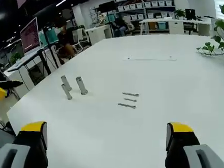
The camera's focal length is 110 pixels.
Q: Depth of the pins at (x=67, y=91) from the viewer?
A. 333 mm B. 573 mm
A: A
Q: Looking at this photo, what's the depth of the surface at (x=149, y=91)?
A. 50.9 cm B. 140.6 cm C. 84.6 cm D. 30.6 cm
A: D
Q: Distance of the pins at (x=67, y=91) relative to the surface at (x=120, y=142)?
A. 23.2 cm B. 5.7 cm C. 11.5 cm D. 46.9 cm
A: A
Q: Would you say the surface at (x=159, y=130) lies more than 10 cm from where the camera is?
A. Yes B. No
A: A
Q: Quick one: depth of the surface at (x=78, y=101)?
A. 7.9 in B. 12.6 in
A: B
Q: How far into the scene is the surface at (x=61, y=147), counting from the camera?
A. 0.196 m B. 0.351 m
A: A
